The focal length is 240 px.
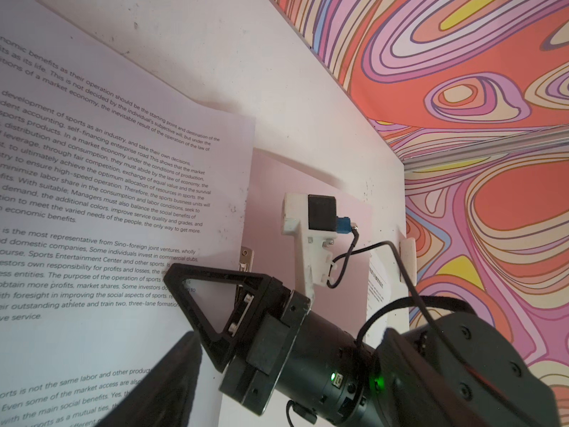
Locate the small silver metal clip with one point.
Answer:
(246, 256)

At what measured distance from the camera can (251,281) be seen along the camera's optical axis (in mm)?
182

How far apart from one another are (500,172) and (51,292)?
3.066ft

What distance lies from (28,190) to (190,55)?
17.0cm

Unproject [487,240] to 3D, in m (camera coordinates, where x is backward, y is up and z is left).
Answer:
(-0.660, -0.069, -0.566)

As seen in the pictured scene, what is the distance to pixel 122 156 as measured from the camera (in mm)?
184

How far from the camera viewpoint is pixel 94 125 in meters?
0.17

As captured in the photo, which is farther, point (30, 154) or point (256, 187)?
point (256, 187)

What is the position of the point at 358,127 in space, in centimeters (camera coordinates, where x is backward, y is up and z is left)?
(-52.9, 17.9, -16.6)

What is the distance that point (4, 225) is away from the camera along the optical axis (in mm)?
138

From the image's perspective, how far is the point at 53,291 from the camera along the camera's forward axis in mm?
151

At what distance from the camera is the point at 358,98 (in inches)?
22.05

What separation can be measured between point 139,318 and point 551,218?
0.88 meters

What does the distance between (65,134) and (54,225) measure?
57 mm

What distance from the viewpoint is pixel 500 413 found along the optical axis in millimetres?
107

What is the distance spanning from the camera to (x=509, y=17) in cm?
37.4

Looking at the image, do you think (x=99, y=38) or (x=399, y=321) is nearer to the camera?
(x=99, y=38)

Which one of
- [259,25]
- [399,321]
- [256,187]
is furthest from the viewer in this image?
[399,321]
